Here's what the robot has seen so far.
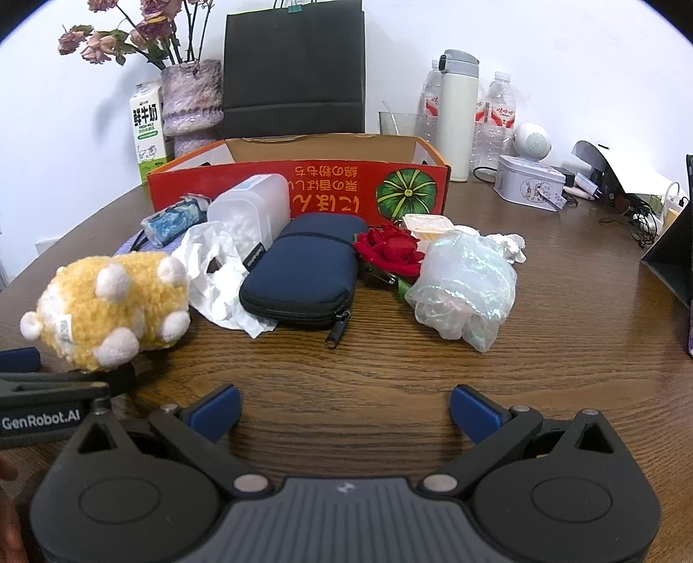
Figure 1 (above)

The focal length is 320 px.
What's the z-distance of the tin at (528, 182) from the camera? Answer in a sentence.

The distance between the lens and the tin at (528, 182) is 40.0 centimetres.

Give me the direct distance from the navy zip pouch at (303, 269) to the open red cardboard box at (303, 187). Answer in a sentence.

The distance from the navy zip pouch at (303, 269) to the open red cardboard box at (303, 187) is 12.9 centimetres.

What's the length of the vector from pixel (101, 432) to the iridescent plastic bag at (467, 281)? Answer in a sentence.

Taking depth into account, pixel (101, 432) and the iridescent plastic bag at (467, 281) are 17.0 centimetres apart.

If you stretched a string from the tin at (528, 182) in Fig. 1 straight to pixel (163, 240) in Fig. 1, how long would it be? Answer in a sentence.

Pixel (163, 240) in Fig. 1 lies at a distance from the tin at (528, 182) in Fig. 1 of about 47.9 centimetres.

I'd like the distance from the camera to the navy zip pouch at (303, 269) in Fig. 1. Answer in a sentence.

Along the camera's viewing axis, the navy zip pouch at (303, 269) in Fig. 1 is 19.7 centimetres out.

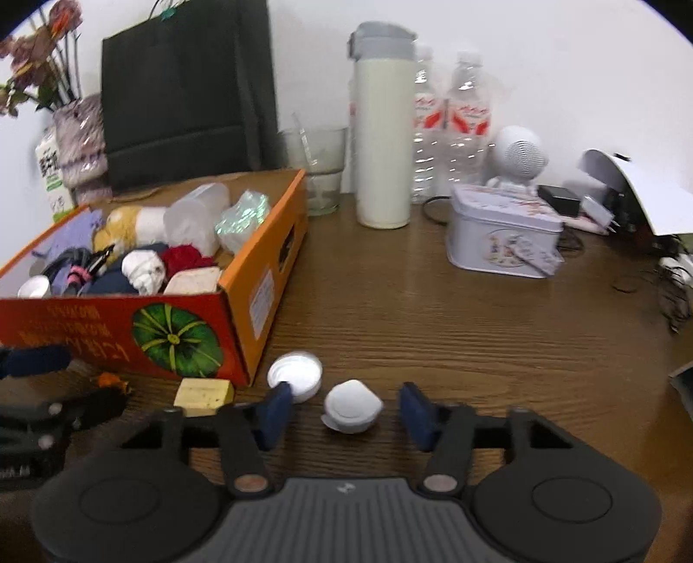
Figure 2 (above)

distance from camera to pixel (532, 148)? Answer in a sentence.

From the viewpoint of this photo, pixel (532, 148) is 32.7 centimetres away.

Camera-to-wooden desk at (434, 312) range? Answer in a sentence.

The wooden desk at (434, 312) appears at a camera distance of 23.4 centimetres.

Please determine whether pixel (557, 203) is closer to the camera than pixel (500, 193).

no

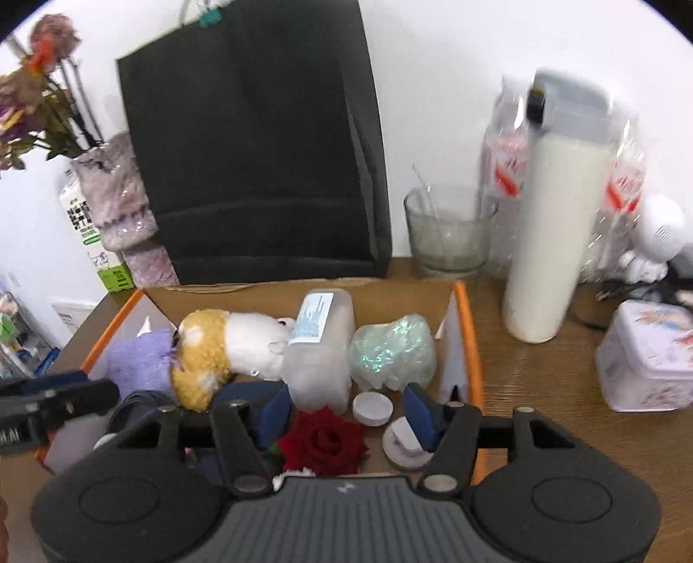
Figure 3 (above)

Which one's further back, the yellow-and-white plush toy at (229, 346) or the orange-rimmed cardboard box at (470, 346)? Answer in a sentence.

Between the yellow-and-white plush toy at (229, 346) and the orange-rimmed cardboard box at (470, 346), the one lying at greater depth is the yellow-and-white plush toy.

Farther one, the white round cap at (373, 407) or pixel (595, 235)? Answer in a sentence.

Looking at the white round cap at (373, 407) and pixel (595, 235), the one further back is pixel (595, 235).

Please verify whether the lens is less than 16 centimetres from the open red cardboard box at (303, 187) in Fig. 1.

no

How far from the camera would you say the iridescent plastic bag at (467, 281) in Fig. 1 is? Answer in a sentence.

The iridescent plastic bag at (467, 281) in Fig. 1 sits 16.0 centimetres from the camera.

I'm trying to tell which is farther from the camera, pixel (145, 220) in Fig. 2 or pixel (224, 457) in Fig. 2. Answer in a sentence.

Of the pair pixel (145, 220) in Fig. 2 and pixel (224, 457) in Fig. 2, the one farther out is pixel (145, 220) in Fig. 2.

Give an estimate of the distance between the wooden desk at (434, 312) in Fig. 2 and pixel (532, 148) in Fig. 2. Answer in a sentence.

The wooden desk at (434, 312) in Fig. 2 and pixel (532, 148) in Fig. 2 are 28.9 centimetres apart.

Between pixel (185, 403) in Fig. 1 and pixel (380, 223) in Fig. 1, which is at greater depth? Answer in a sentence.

Checking pixel (185, 403) in Fig. 1 against pixel (380, 223) in Fig. 1, the farther from the camera turns out to be pixel (380, 223) in Fig. 1.

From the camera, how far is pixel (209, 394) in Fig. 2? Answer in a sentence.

Measured from the camera, pixel (209, 394) in Fig. 2 is 16.0 centimetres away.

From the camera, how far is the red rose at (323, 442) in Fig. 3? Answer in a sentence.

Looking through the camera, the red rose at (323, 442) in Fig. 3 is about 19.3 centimetres away.

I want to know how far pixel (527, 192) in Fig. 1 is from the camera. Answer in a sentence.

Judging by eye, pixel (527, 192) in Fig. 1 is 41.0 centimetres from the camera.

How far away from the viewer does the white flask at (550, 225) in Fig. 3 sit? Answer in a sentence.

The white flask at (550, 225) in Fig. 3 has a depth from the camera of 19.5 centimetres.

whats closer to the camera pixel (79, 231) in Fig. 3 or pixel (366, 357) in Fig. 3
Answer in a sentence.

Of pixel (79, 231) in Fig. 3 and pixel (366, 357) in Fig. 3, the lower depth value goes to pixel (366, 357) in Fig. 3.

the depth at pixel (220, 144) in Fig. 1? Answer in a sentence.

The z-distance from the camera to pixel (220, 144) in Fig. 1 is 44.4 centimetres.

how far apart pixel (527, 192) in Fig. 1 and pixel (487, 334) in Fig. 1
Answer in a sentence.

The Euclidean distance from pixel (527, 192) in Fig. 1 to pixel (487, 334) in Fig. 1 measures 36.9 centimetres.

